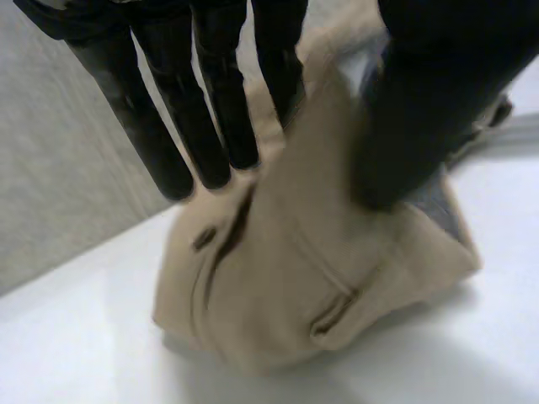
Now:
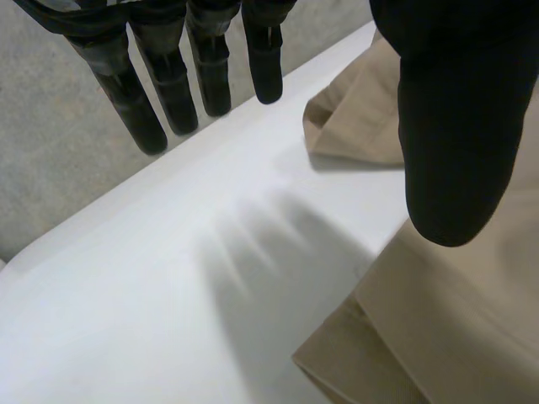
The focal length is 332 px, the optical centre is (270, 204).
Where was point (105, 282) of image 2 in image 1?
out of view
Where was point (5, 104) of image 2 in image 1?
out of view
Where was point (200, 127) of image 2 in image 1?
[53, 264]
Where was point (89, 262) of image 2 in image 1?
out of view
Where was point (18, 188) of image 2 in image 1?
out of view
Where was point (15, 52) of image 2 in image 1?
out of view
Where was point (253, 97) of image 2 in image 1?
[132, 228]
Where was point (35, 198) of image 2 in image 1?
out of view
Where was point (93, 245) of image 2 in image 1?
out of view
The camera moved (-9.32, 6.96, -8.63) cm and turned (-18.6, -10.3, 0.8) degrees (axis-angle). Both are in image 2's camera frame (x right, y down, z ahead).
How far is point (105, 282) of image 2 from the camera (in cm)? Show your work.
In image 1: out of view, so can't triangulate
Depth by eye: about 31.4 cm
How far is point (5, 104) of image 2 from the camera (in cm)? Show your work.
In image 1: out of view, so can't triangulate
Depth by eye: about 51.2 cm
